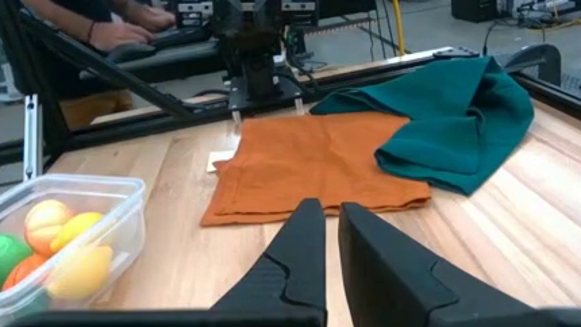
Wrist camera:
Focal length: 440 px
Checking point (x=150, y=74) against point (x=410, y=204), the farther from the camera turns out to be point (x=150, y=74).
Between point (x=206, y=150) and point (x=208, y=47), the greater distance from the camera belongs to point (x=208, y=47).
Between point (x=119, y=45) and point (x=476, y=223), the more distant from the lens is point (x=119, y=45).
The segment joining point (x=150, y=74) and point (x=476, y=223) has a length of 34 inches.
As far as I can tell, point (x=131, y=191) is 17 inches from the camera.
The vector from point (x=131, y=191) to point (x=410, y=204) has a length of 11 inches.
The segment joining point (x=206, y=150) and point (x=208, y=47) has a length of 20 inches.
